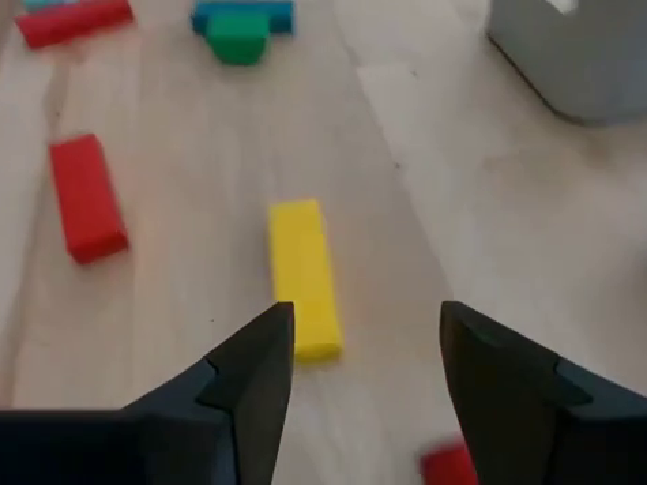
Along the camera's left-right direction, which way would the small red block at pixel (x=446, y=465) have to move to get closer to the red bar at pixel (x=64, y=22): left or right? left
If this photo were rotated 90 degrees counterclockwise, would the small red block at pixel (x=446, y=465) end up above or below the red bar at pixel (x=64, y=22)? above
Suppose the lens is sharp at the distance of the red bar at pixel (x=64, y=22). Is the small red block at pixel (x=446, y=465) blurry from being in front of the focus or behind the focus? in front of the focus
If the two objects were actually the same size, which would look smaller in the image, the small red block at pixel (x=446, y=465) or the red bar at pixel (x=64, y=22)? the red bar
